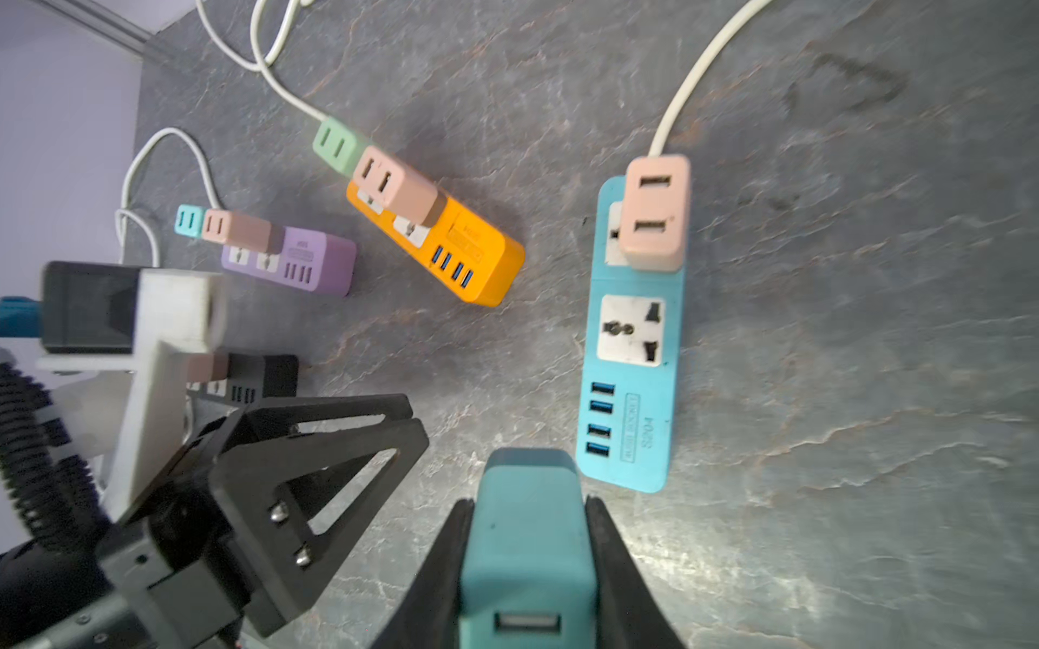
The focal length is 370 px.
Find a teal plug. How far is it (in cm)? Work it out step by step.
Location: (528, 566)
Endpoints: (466, 548), (591, 548)
Apparent span = 591 - 466 = 125 px
True span ≈ 2.4 cm
Depth = focal length × true span / apparent span = 370 × 2.4 / 125 = 7.1 cm
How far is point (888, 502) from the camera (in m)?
0.172
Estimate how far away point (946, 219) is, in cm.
17.1
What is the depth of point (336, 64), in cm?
37.1
